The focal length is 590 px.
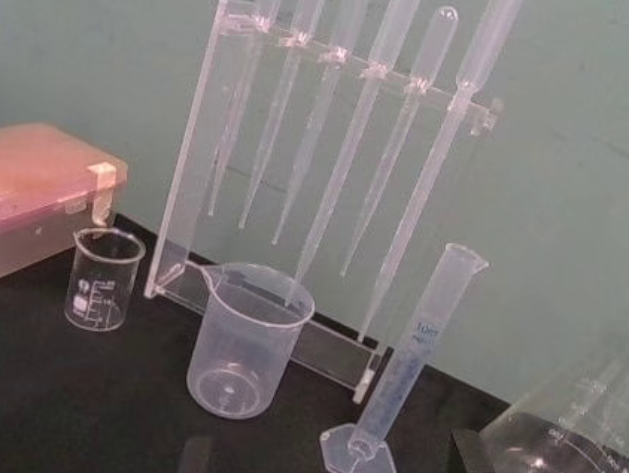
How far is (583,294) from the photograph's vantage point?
602 mm

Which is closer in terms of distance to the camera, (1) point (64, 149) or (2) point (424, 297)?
(2) point (424, 297)

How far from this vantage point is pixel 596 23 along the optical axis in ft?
1.730

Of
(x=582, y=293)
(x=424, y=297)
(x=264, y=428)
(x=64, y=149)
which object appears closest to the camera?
(x=424, y=297)

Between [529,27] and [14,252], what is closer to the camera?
[14,252]

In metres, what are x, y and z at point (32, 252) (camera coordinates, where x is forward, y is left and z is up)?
(0.356, 0.174, -0.010)

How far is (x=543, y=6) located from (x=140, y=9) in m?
0.431

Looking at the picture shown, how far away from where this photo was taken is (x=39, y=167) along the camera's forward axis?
14.31 inches

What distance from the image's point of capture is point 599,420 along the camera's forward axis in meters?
0.303

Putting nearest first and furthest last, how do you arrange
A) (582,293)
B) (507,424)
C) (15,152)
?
(507,424) < (15,152) < (582,293)

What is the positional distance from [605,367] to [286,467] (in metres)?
0.167

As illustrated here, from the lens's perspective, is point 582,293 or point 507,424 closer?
point 507,424

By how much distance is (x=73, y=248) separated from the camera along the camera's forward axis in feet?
1.289

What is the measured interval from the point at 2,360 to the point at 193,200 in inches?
5.43

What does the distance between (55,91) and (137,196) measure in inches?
6.64

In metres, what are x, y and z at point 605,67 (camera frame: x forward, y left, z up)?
(0.536, -0.262, 0.152)

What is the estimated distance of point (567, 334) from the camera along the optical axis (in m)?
0.621

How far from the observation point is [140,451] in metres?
0.268

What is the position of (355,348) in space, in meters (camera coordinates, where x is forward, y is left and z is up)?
(0.389, -0.027, -0.074)

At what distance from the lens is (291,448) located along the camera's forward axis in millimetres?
302

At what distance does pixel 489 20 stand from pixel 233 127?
15.4cm

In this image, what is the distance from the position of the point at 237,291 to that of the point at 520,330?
0.424 metres

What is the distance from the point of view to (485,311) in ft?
2.115
